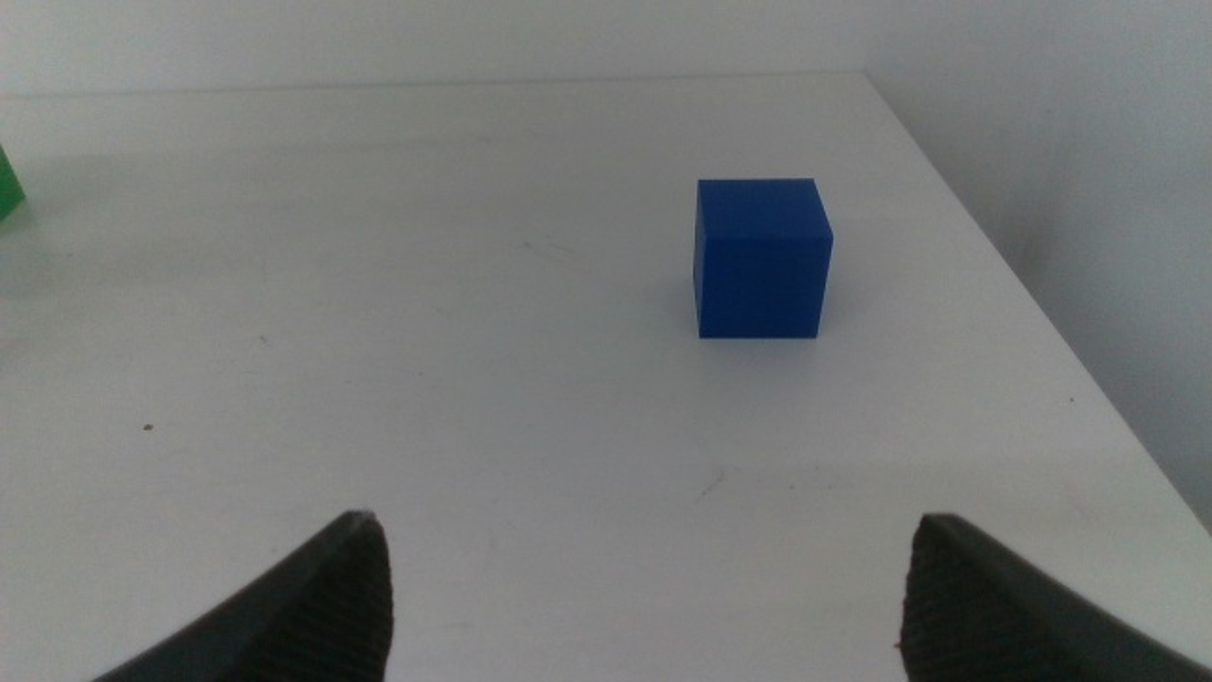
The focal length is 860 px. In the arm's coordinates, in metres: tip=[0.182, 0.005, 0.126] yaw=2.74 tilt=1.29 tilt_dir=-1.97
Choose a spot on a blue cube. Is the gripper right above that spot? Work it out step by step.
Blue cube: at (764, 235)
Spot straight below the gripper: below the picture
Error right in the picture: about 0.055 m
Error up in the picture: about 0.223 m
Picture right, in the arm's axes = (cos(yaw), sin(yaw)) = (cos(2.74), sin(2.74)) = (-0.920, 0.391)
Picture up, in the arm's axes = (-sin(yaw), cos(yaw)) = (-0.391, -0.920)
Move = error right * picture right + error up * picture up = 0.055 * (-0.920, 0.391) + 0.223 * (-0.391, -0.920) = (-0.138, -0.184) m
Target = tip + move = (0.182, 0.005) + (-0.138, -0.184) = (0.044, -0.179) m
Distance to move = sqrt((-0.138)^2 + (-0.184)^2) = 0.230 m
Lined up (within 0.02 m)? 0.230 >= 0.02, so no
